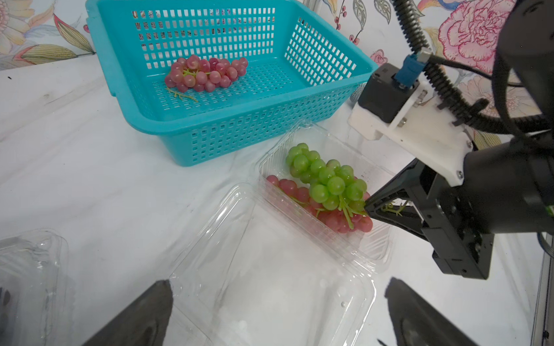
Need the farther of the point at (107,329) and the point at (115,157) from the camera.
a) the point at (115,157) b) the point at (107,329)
a)
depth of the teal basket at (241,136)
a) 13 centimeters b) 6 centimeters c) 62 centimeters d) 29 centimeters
d)
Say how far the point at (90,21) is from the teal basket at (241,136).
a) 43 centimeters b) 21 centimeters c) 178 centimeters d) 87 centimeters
b)
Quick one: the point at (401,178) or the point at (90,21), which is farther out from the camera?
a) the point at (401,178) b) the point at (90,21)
b)
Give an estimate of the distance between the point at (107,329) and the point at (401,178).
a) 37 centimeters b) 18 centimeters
b)
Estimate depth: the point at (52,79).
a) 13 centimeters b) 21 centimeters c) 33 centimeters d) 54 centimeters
c)
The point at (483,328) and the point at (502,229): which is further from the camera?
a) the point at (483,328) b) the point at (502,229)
a)
